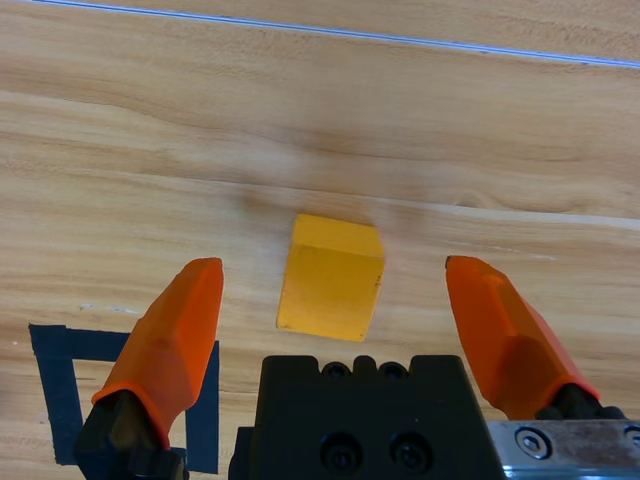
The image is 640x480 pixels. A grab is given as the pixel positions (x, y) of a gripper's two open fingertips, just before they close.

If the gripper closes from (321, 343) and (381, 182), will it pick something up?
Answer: Yes

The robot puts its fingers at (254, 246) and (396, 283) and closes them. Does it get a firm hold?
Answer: Yes

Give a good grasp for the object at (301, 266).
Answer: [[264, 255], [390, 277]]

